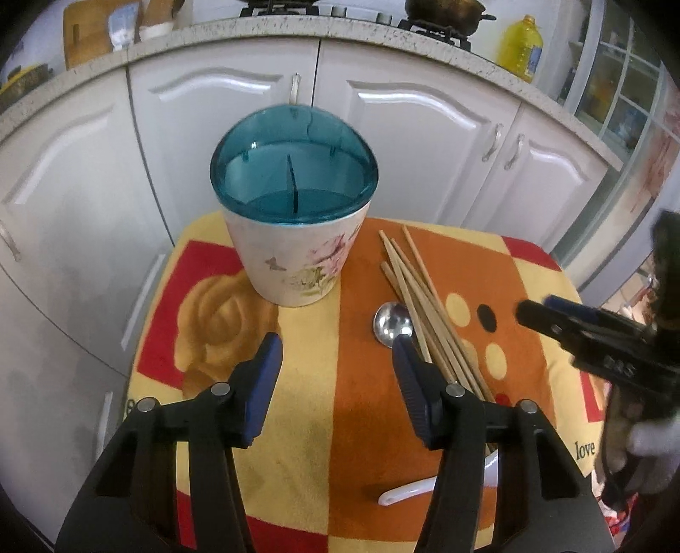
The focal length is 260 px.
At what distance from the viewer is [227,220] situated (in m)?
0.16

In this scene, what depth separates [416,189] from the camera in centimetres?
60.1

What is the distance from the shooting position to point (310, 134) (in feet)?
0.67

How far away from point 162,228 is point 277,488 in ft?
2.65

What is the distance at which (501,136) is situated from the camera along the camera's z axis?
0.45 m

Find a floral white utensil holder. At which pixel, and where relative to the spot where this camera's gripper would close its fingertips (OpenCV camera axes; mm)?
(298, 260), offset (-25, -47, 44)

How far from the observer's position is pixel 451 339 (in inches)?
9.03

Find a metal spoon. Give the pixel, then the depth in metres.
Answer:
(392, 324), 0.221 metres

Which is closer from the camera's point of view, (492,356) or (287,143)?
(287,143)

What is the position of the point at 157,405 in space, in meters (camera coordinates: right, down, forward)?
(-0.061, 0.043, 0.066)

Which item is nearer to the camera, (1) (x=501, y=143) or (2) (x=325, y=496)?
(2) (x=325, y=496)

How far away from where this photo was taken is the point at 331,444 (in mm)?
170

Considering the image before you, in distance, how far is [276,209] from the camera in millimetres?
180

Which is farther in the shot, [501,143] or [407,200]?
[407,200]

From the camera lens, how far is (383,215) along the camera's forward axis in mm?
671

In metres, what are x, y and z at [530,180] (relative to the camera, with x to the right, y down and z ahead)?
(0.523, -0.264, 0.527)

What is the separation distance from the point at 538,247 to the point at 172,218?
936 millimetres

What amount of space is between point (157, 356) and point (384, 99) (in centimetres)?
55.2

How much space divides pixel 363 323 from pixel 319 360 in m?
0.06
